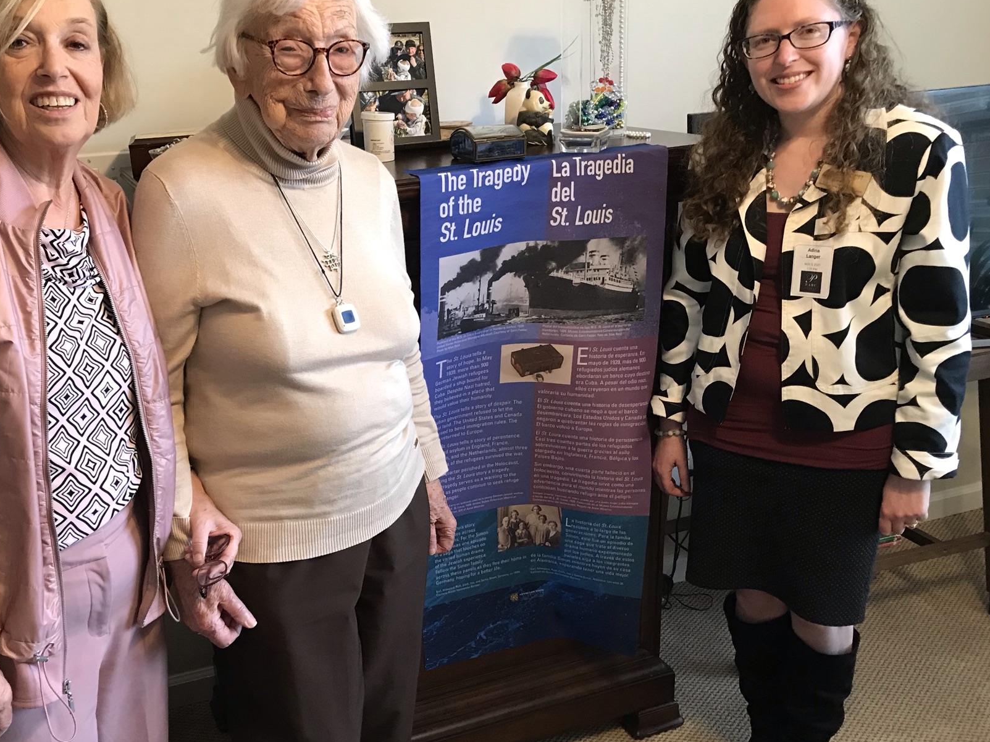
| width across the exhibit banner stand | 0.40 m |
| further back: the pendant necklace at (327, 260) or the black knee-high boot at (761, 706) | the black knee-high boot |
